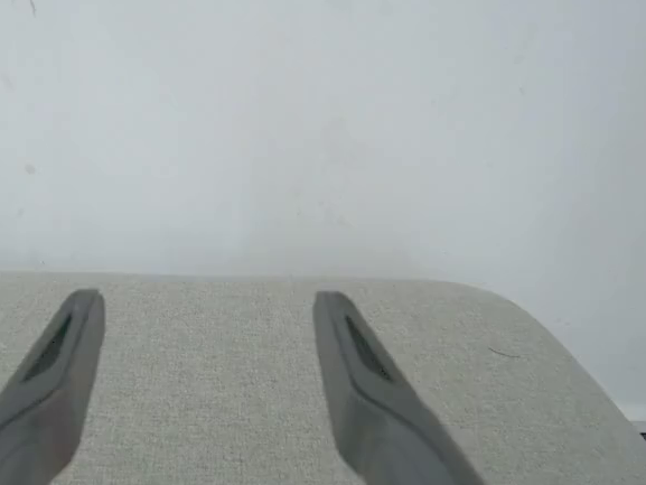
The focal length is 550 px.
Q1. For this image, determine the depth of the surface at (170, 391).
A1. 0.311 m

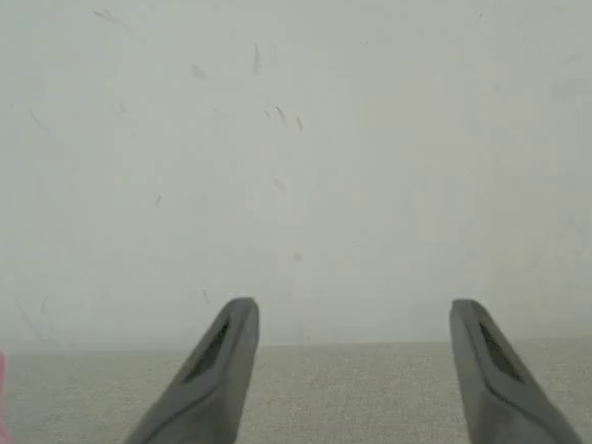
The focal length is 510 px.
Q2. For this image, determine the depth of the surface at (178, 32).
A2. 0.567 m

